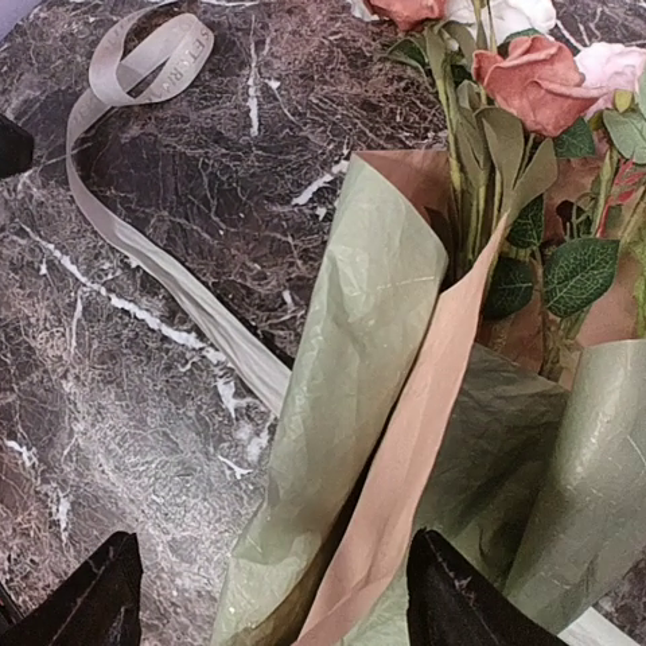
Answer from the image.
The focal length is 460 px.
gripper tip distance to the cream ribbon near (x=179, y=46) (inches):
12
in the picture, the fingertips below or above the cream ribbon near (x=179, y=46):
below
